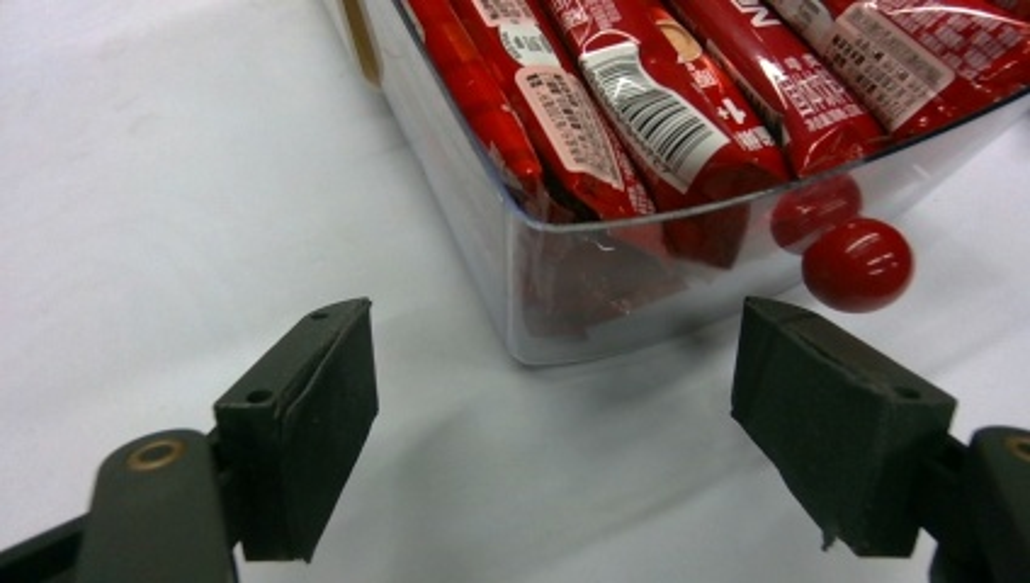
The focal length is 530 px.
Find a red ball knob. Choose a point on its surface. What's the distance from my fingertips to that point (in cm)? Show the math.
Where the fingertips would meet: at (560, 326), depth ~ 11.4 cm
Red ball knob: at (856, 263), depth ~ 9.2 cm
Ahead = object depth - fingertip depth = 9.2 - 11.4 = -2.2 cm
Right of the fingertips ~ 5.0 cm
Down from the fingertips ~ -1.2 cm
Straight-line distance = sqrt(ahead**2 + right**2 + down**2) = sqrt((-2.2)**2 + 5.0**2 + (-1.2)**2) = 5.6 cm
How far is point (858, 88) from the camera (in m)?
0.109
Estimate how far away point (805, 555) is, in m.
0.097
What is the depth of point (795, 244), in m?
0.094
